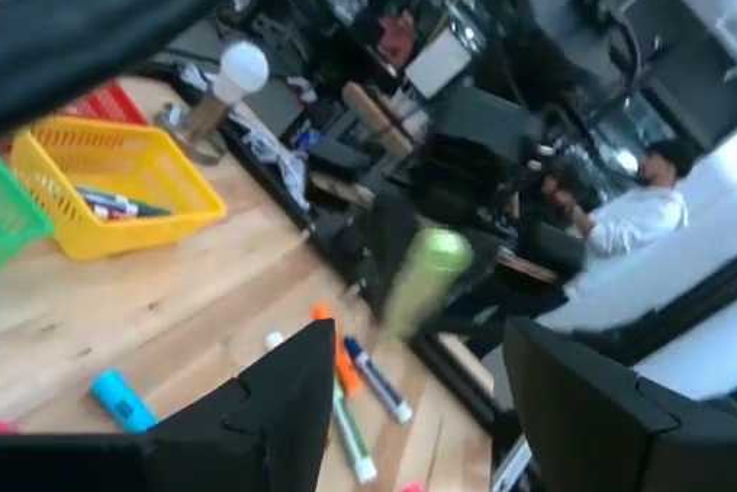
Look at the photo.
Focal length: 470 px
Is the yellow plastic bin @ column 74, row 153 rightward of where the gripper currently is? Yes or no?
no
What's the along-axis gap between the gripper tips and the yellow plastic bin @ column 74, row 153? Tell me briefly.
Around 31.6 cm to go.
